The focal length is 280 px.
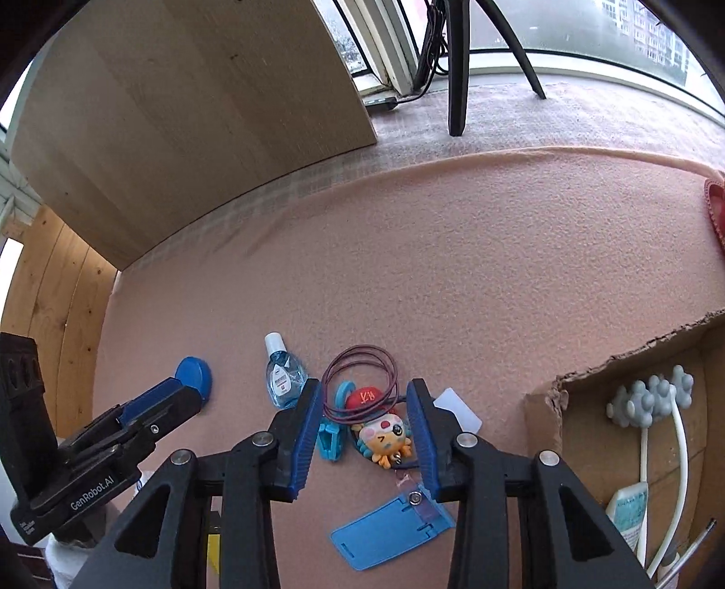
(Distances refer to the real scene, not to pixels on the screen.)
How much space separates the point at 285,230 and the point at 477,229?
165mm

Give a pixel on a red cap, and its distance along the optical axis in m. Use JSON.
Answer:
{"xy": [363, 397], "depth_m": 0.155}

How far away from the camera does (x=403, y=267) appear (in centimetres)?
19.0

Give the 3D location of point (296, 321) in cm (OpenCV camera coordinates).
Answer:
(-5.1, 0.5, 20.7)

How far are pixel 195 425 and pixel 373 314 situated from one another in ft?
0.648

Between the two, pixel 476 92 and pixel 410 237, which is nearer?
pixel 410 237

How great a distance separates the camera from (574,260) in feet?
0.482

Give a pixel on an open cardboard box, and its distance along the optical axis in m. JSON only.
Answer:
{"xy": [544, 417], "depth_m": 0.091}

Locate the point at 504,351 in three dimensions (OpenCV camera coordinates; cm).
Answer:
(8.3, 2.2, 15.0)

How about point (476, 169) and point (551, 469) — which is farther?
point (476, 169)

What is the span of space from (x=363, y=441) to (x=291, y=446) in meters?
0.079

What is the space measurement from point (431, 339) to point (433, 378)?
2.4 cm

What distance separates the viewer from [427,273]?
183mm

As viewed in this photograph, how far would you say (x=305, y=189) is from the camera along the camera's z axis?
25.8cm

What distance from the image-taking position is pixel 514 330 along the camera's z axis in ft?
0.496

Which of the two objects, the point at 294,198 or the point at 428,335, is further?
the point at 294,198

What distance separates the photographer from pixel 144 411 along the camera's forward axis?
113mm

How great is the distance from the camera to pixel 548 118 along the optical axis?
7.45 inches

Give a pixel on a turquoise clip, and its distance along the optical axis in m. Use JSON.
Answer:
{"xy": [333, 435], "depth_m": 0.156}

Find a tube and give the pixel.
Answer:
[630, 508]

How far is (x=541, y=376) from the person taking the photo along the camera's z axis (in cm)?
13.7

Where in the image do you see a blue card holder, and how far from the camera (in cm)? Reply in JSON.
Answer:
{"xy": [390, 530], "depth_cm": 13.2}
